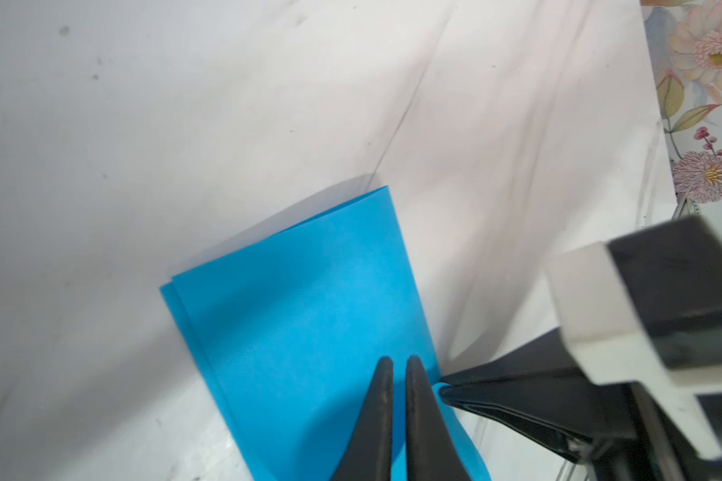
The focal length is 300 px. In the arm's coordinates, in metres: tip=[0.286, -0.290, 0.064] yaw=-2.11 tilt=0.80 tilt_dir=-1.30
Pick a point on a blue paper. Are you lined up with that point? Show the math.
Blue paper: pixel (292, 313)
Going straight down, the gripper lands at: (327, 330)
Gap right in the image ≈ -0.016 m
Gap up in the image ≈ 0.010 m
Image right, in the arm's axes = (cos(yaw), sin(yaw)) = (cos(-2.11), sin(-2.11)) = (-0.513, -0.858)
Image up, in the arm's axes = (-sin(yaw), cos(yaw)) = (0.858, -0.513)
Move = gap right * image right + gap up * image up = -0.016 * (-0.513, -0.858) + 0.010 * (0.858, -0.513) = (0.017, 0.009) m
New position = tip + move = (0.286, -0.290) + (0.017, 0.009) = (0.303, -0.281) m
Length of the move = sqrt(0.017^2 + 0.009^2) = 0.019 m
Lined up (within 0.02 m)? 0.019 < 0.02, so yes
